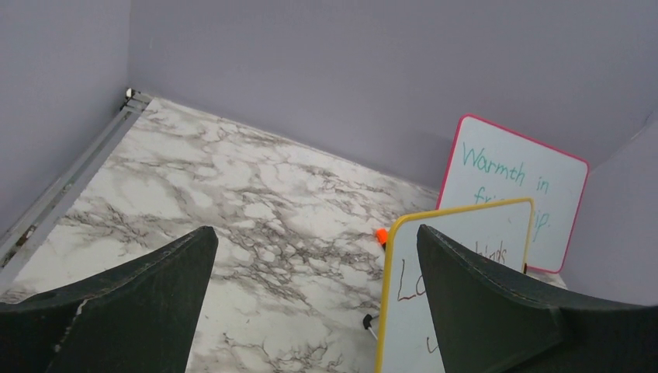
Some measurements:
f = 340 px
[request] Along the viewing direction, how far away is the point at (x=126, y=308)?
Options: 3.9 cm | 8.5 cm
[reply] 8.5 cm
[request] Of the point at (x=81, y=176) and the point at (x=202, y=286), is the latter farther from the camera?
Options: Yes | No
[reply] No
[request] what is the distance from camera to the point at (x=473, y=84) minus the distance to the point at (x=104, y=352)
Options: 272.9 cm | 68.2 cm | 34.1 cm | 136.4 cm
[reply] 68.2 cm
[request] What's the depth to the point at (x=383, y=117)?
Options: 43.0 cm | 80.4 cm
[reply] 80.4 cm
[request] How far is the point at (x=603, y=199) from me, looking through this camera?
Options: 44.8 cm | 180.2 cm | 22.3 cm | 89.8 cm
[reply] 89.8 cm
